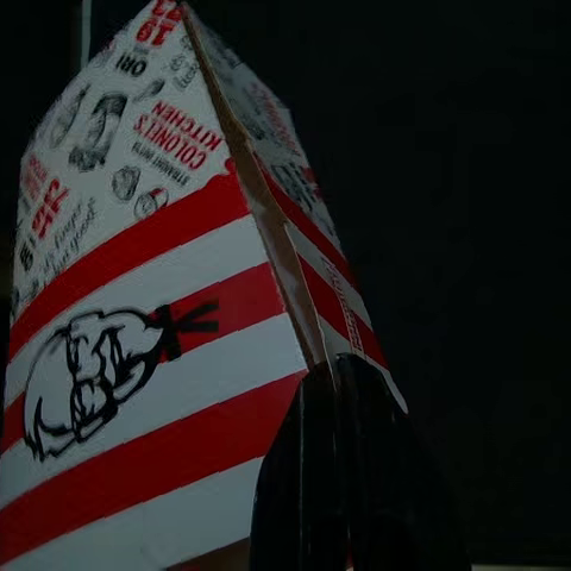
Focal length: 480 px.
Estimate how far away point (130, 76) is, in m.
0.171
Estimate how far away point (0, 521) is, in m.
0.138
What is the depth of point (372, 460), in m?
0.072
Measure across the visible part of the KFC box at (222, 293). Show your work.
Actual span ≈ 12.5 cm
Endpoints: (15, 279), (364, 304)
Span in pixels = √((364 − 15)² + (304 − 279)²) = 350 px
